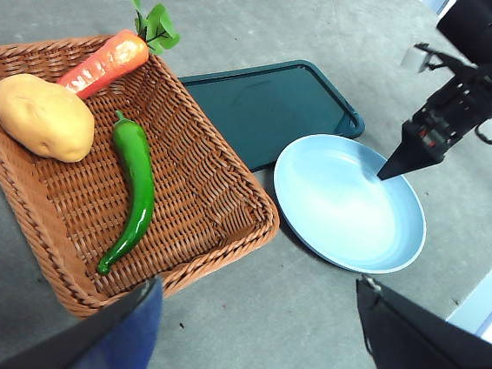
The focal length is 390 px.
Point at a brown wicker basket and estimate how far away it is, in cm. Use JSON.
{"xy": [212, 210], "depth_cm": 41.0}
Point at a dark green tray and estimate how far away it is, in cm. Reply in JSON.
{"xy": [268, 108], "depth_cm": 54.6}
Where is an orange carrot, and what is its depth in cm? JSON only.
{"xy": [108, 63], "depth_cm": 40.9}
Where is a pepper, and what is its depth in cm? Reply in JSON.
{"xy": [134, 186], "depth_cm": 37.4}
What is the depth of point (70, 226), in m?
0.36
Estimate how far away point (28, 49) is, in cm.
39.1
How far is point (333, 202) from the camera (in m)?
0.49
